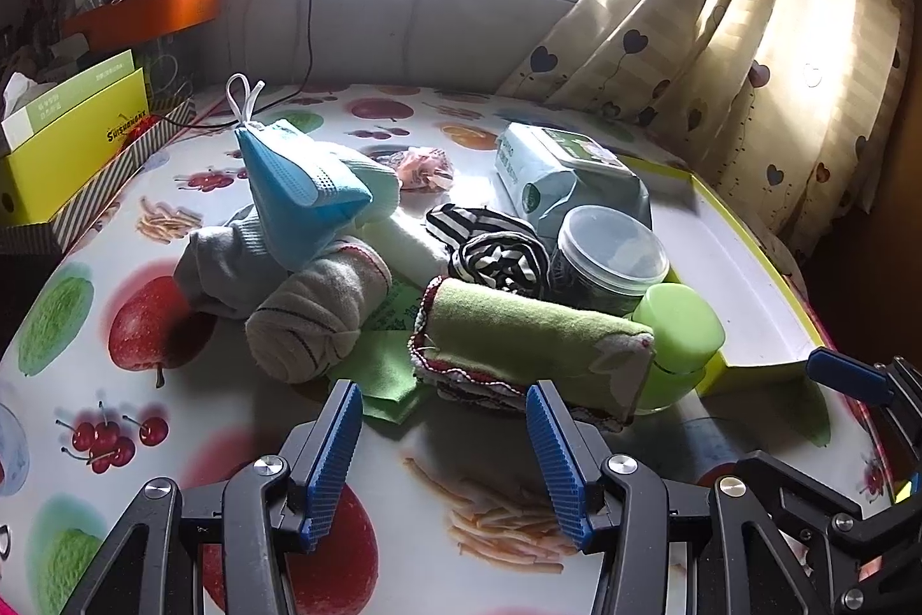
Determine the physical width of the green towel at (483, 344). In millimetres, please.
50 mm
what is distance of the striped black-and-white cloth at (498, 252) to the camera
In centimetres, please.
22.6 cm
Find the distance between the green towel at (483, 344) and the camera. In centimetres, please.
17.5 cm
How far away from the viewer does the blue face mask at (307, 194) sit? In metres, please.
0.155 m
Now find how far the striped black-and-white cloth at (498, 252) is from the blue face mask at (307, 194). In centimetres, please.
11.6 cm
